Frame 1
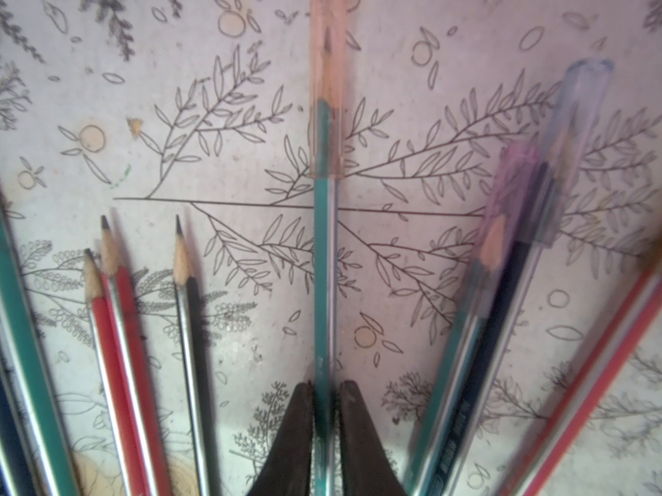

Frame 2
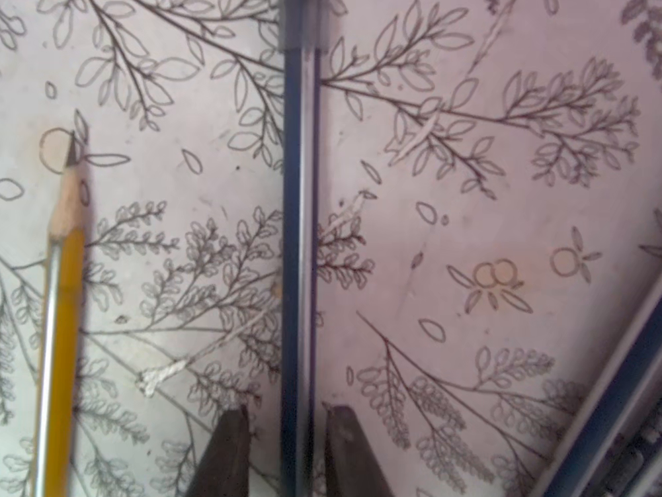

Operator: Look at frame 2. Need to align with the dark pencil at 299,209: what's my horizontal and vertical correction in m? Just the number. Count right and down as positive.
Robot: (0.002, -0.043)
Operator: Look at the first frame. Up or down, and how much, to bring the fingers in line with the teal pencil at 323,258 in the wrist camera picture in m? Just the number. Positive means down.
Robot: -0.044
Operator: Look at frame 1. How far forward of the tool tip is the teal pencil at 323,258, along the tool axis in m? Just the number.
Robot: 0.015
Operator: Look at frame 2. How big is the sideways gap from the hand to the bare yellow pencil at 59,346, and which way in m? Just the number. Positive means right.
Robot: -0.048
